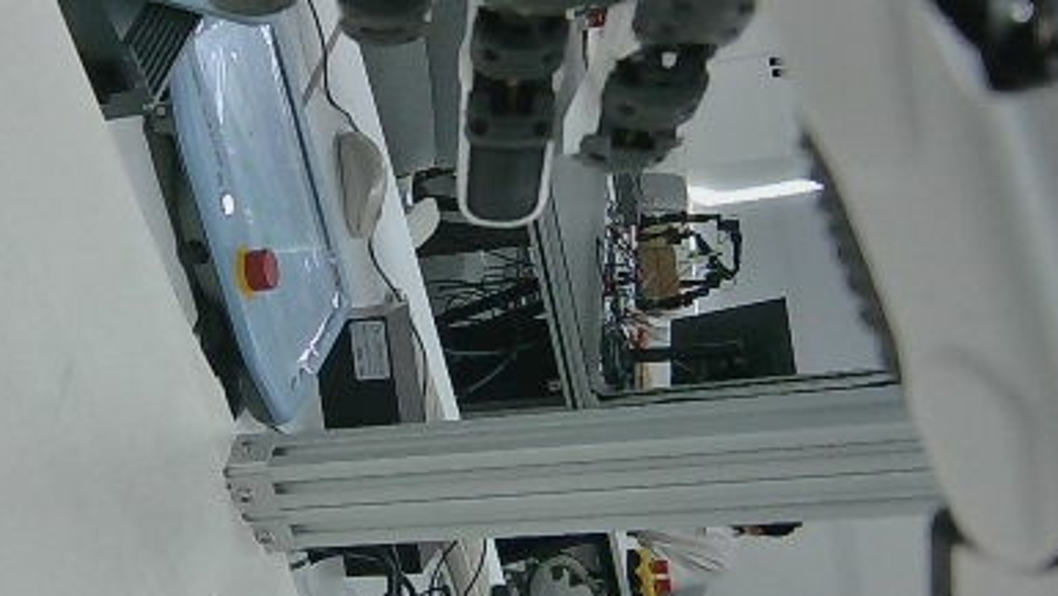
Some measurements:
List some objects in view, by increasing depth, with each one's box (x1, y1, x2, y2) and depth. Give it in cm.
1. red emergency stop button: [239, 247, 280, 294]; 85.3 cm
2. black box: [319, 302, 426, 428]; 108.6 cm
3. white computer mouse: [335, 132, 390, 239]; 124.3 cm

